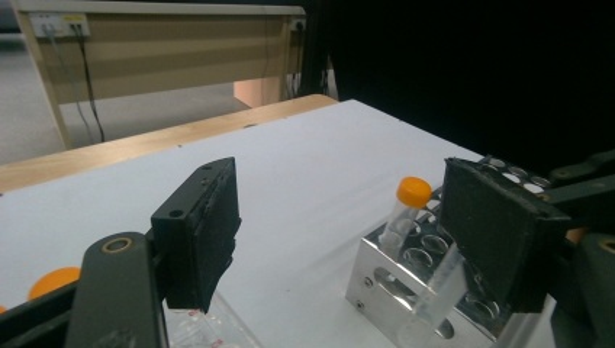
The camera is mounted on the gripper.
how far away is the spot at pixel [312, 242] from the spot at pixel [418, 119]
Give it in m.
I'd say 1.077 metres.
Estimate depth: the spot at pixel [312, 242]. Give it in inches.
Roughly 12.9 inches.
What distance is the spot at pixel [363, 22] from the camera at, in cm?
Depth: 135.0 centimetres.
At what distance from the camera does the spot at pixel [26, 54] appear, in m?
Estimated at 2.884 metres.
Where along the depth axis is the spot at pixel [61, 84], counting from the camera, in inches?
50.5 inches, roughly.
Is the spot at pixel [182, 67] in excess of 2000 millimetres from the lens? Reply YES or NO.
NO.
